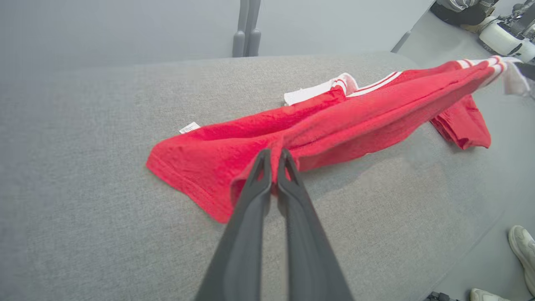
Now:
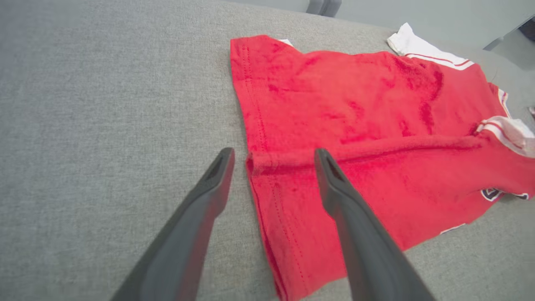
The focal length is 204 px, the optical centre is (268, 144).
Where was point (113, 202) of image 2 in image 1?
[76, 224]
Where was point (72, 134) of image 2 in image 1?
[43, 187]
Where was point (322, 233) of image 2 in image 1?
[219, 216]
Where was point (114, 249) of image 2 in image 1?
[80, 252]
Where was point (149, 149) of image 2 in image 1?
[95, 187]
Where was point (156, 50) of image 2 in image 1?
[93, 118]
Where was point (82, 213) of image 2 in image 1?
[57, 235]
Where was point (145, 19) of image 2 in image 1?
[82, 97]
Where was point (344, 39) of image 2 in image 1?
[238, 78]
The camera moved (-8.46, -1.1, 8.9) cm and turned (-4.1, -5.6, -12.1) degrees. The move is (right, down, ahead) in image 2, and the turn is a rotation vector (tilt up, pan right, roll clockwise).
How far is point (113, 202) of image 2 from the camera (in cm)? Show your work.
In image 1: (76, 224)
Lens distortion: too large to triangulate
Estimated depth: about 12.3 cm
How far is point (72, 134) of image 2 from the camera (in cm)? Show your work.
In image 1: (43, 187)
Lens distortion: too large to triangulate
Estimated depth: about 13.2 cm
